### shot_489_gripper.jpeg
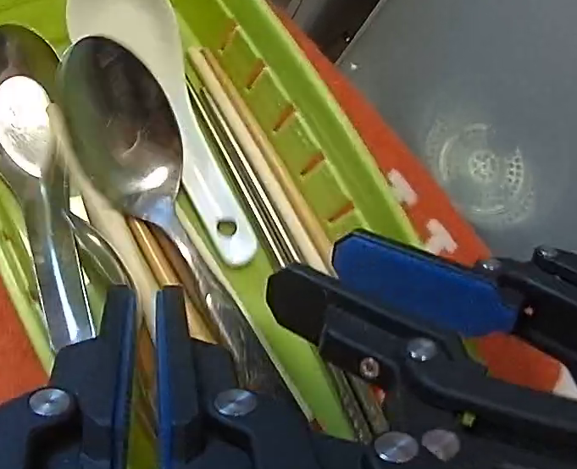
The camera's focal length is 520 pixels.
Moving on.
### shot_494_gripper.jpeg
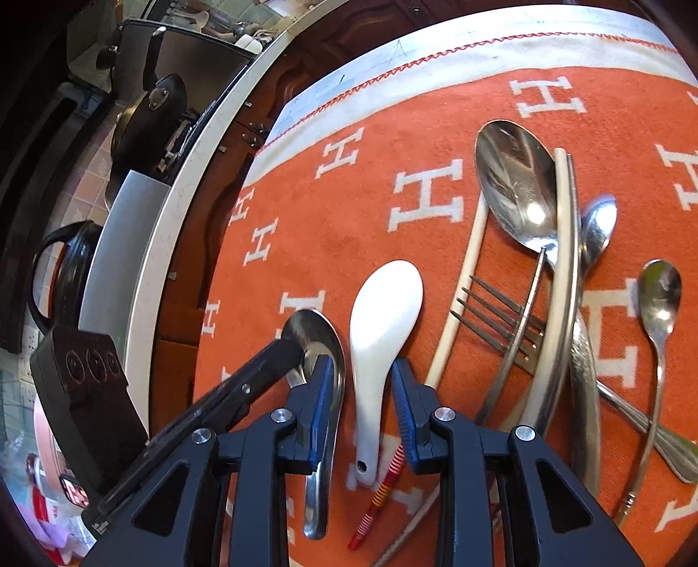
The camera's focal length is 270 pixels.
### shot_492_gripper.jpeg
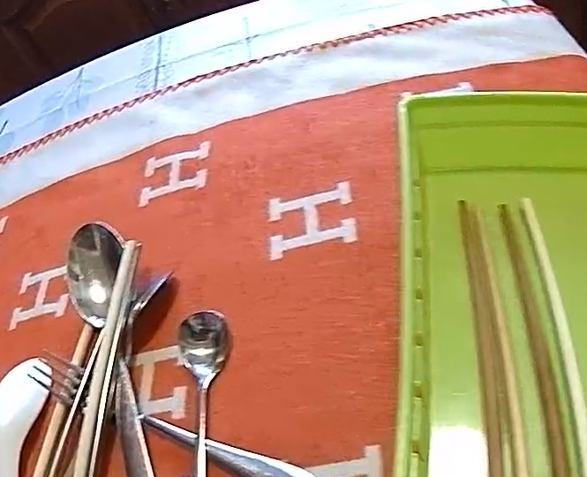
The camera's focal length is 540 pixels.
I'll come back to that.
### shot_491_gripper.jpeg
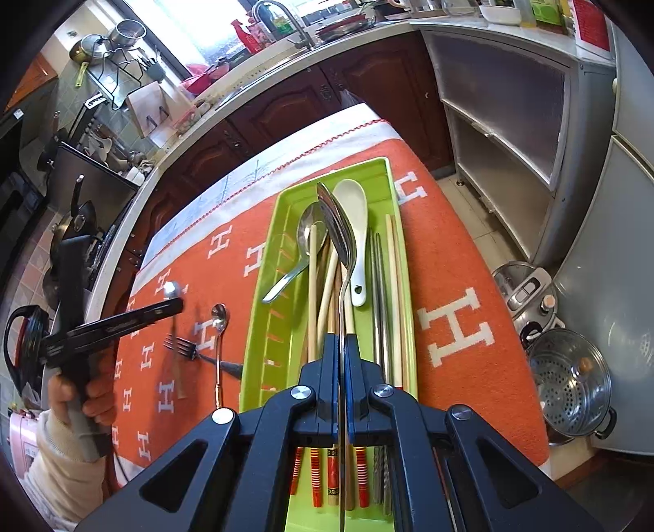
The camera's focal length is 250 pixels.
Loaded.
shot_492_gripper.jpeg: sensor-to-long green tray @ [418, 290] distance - 204 millimetres
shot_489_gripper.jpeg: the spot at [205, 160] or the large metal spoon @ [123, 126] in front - the large metal spoon @ [123, 126]
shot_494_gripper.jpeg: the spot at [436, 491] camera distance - 94 millimetres
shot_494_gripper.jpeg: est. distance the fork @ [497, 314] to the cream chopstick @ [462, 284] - 23 millimetres
